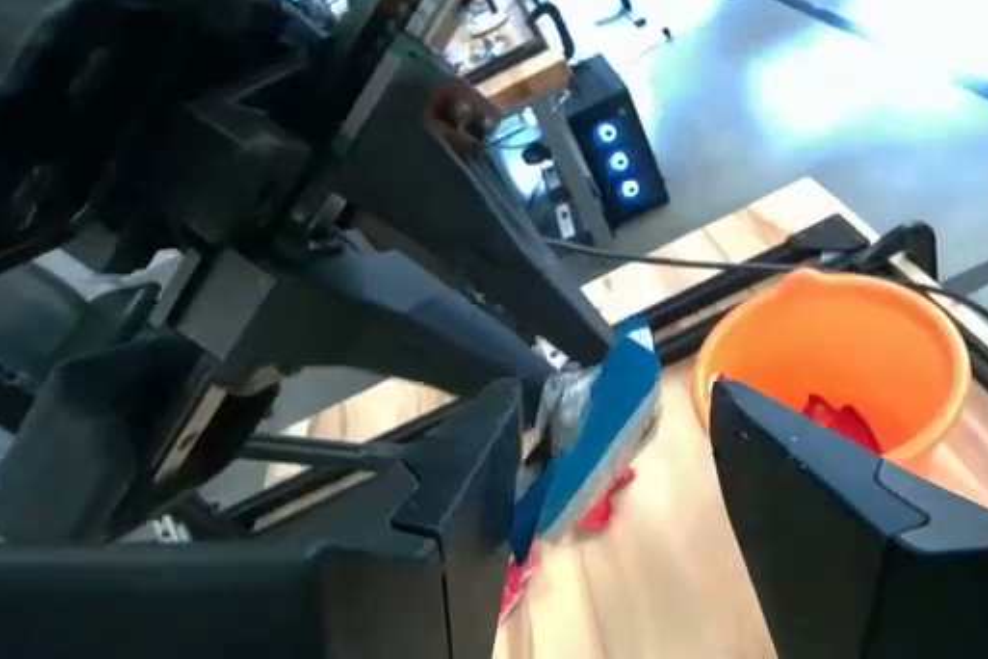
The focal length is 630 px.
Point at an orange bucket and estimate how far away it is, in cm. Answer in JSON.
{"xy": [840, 338], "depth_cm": 47.2}
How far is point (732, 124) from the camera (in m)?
2.652
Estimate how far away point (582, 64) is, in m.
2.376
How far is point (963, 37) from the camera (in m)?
2.424
